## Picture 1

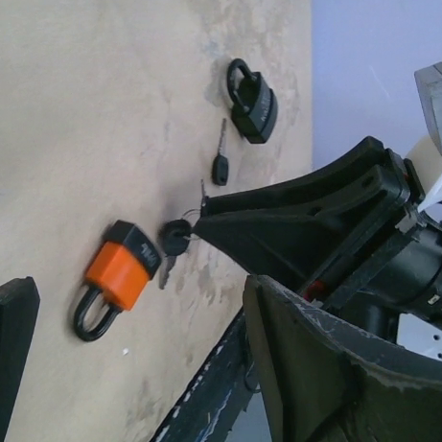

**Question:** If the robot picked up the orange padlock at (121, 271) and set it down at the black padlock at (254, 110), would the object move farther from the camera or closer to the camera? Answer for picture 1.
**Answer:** farther

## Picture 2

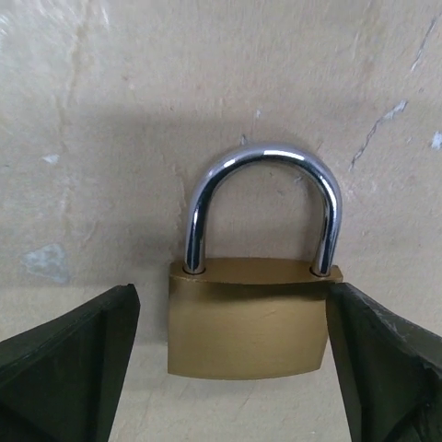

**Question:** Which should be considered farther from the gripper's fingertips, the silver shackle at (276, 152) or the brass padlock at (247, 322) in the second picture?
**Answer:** silver shackle

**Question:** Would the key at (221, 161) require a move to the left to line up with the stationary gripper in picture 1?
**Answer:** Yes

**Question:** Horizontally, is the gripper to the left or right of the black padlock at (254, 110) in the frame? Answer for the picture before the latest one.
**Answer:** left

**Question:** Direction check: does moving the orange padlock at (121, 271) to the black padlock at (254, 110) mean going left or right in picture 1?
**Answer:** right

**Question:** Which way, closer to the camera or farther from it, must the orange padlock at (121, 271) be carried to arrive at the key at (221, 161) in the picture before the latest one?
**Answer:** farther

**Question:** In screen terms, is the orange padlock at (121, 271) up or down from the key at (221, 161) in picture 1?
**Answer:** down

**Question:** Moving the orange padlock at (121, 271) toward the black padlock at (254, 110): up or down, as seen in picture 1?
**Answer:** up

